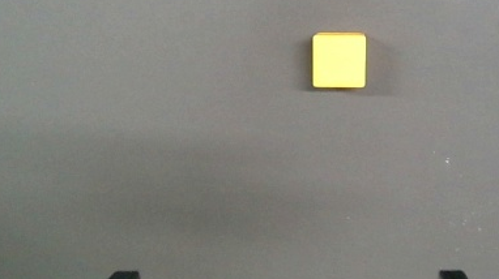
How much jaw opening does the yellow block at [340, 52] require? Tell me briefly. -> 50 mm wide.
Let me know the depth of the yellow block at [340, 52]. Tell me briefly. -> Roughly 480 mm.
